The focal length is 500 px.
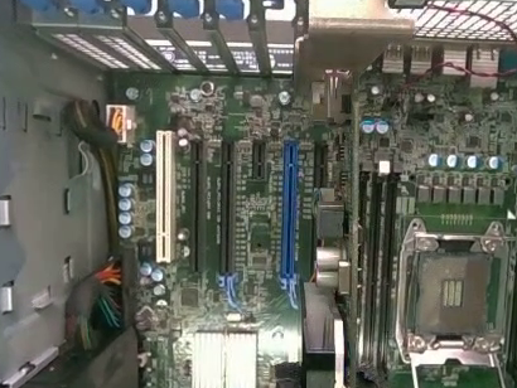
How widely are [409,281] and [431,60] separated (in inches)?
5.81

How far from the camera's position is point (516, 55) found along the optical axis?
30.5cm

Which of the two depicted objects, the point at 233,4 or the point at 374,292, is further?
the point at 374,292

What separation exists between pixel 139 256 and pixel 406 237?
0.598 ft

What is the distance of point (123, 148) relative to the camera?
34.2cm

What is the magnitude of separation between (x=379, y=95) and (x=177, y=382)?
0.24 metres

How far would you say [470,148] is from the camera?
0.33 m

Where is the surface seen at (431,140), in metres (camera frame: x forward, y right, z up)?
(0.329, 0.117, 0.036)

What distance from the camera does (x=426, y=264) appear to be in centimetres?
33.1

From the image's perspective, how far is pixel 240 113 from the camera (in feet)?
1.10

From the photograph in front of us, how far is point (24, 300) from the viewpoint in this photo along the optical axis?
24.1 centimetres

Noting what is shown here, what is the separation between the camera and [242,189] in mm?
338

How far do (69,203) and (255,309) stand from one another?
0.450ft

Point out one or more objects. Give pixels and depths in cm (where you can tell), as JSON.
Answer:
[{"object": "bare CPU socket", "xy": [451, 297], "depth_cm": 33.1}, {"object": "motherboard", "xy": [242, 297], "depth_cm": 34.1}, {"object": "gpu", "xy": [338, 385]}]

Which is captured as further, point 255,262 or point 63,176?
point 255,262

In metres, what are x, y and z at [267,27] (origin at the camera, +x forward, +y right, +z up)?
(0.233, 0.005, 0.076)

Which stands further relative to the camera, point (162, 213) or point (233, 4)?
point (162, 213)

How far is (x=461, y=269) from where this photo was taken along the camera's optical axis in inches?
13.00
